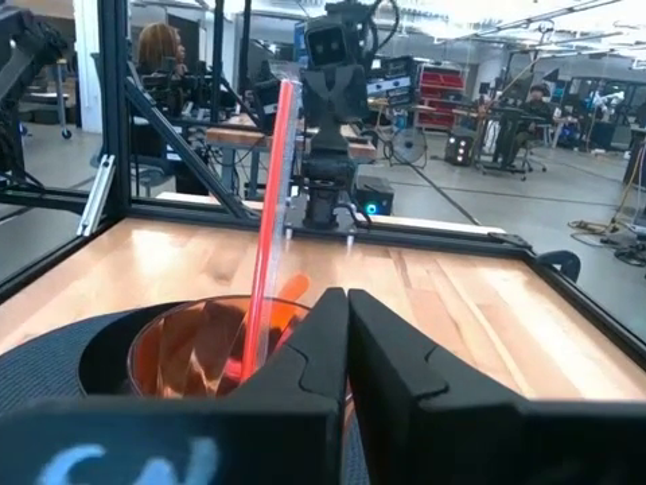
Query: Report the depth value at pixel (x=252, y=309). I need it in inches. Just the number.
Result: 8.3
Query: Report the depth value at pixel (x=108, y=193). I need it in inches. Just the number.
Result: 29.8
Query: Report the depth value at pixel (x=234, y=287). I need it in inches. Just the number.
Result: 22.9
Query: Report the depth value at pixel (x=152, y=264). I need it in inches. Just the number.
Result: 24.2
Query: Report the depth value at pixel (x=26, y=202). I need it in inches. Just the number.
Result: 31.2
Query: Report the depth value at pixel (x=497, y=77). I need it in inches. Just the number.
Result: 186.1
